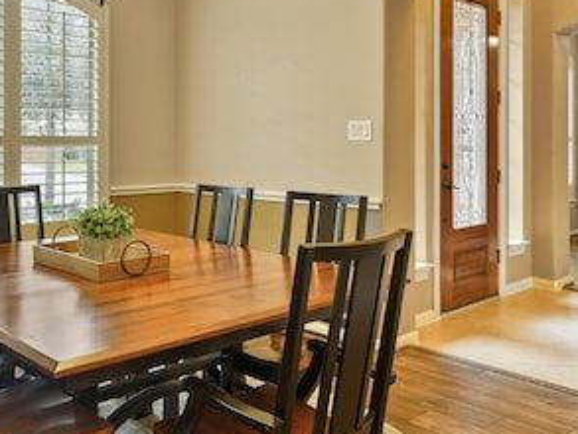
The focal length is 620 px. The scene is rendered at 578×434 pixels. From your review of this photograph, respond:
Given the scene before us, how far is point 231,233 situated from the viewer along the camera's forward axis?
10.3 ft

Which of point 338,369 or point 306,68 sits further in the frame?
point 306,68

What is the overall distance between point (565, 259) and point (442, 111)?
2.09 metres

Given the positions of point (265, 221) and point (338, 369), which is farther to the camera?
point (265, 221)

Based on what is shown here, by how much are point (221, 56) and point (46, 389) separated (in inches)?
123

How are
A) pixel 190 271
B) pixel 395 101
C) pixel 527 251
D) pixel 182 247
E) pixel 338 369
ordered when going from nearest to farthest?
pixel 338 369 → pixel 190 271 → pixel 182 247 → pixel 395 101 → pixel 527 251

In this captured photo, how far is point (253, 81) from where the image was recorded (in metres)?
4.30

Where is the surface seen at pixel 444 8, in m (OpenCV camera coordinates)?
(1.11, -1.52, 4.51)

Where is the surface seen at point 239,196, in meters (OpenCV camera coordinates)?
(-0.26, -0.11, 3.15)

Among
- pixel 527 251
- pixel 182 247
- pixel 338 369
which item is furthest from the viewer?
pixel 527 251

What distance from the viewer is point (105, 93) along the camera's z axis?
428 centimetres

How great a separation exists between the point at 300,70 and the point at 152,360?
110 inches

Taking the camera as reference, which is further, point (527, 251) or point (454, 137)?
point (527, 251)

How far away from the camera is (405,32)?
3729 millimetres

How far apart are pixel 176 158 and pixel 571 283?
3.67 metres

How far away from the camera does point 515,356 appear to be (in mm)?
3982

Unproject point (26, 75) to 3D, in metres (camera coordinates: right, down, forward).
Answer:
(-1.75, -0.93, 3.84)

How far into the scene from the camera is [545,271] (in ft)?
18.9

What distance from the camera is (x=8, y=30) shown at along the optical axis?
3.69 m

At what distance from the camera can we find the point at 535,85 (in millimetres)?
5612

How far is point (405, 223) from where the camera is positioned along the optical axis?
3.92m

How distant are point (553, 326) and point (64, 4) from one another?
404 centimetres

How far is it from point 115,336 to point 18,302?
0.46 meters
